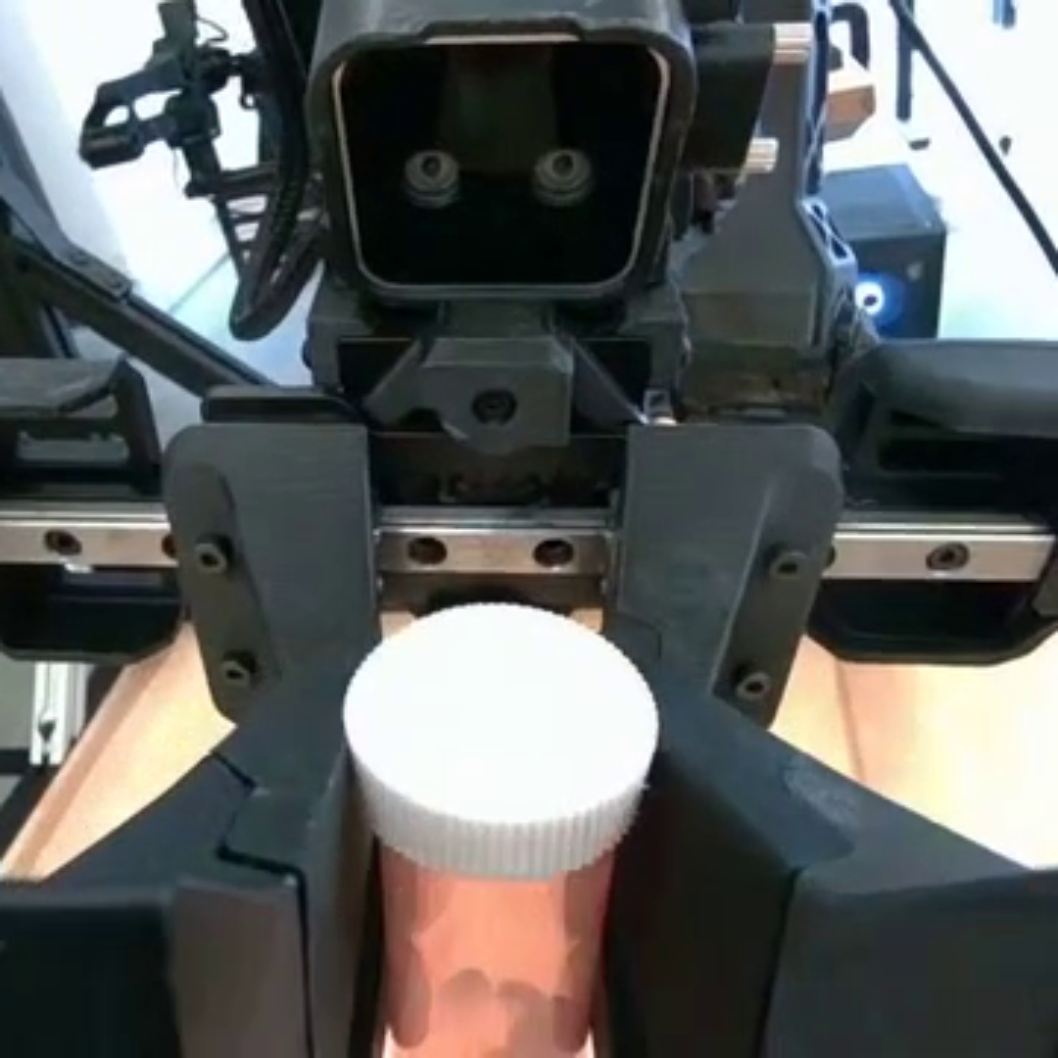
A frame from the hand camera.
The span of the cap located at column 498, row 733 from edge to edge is 1.0 inches.
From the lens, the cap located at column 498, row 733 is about 3.1 inches away.
